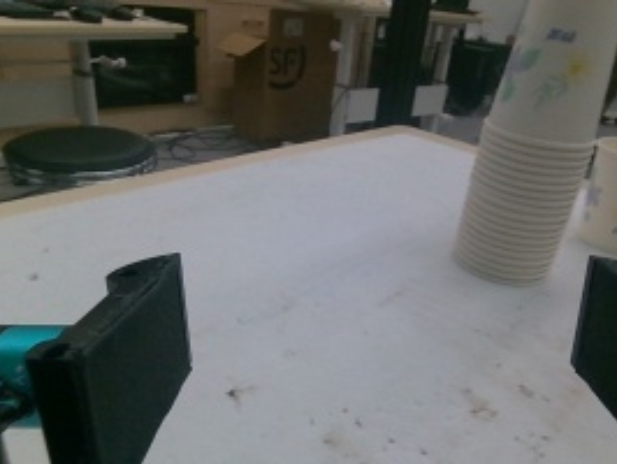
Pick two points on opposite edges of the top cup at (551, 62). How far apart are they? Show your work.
Physical span: about 5.6 cm
Opposite edges: (513, 53), (607, 76)
Span in the image = sqrt((607 - 513)^2 + (76 - 53)^2) = 97 px
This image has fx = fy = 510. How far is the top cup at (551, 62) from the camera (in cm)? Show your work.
Depth = focal length * physical span / span in the image = 510 * 5.6 / 97 = 29.4 cm
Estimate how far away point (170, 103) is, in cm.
273.1
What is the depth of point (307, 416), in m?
0.23
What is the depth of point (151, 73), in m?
2.60
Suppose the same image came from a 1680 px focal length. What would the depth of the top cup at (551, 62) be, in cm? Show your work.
Depth = focal length * physical span / span in the image = 1680 * 5.6 / 97 = 97.0 cm
